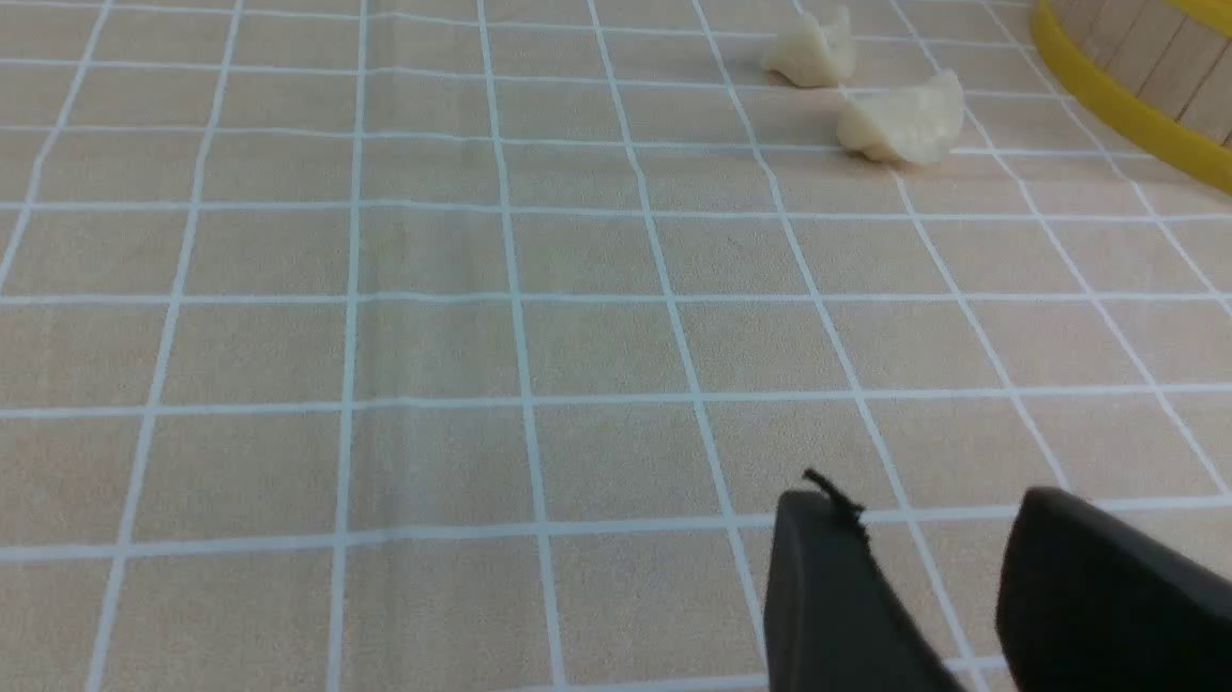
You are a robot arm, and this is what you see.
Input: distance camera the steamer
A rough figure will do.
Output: ~38 cm
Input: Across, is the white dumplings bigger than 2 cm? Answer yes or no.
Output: yes
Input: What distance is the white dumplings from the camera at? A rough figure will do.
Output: ~39 cm
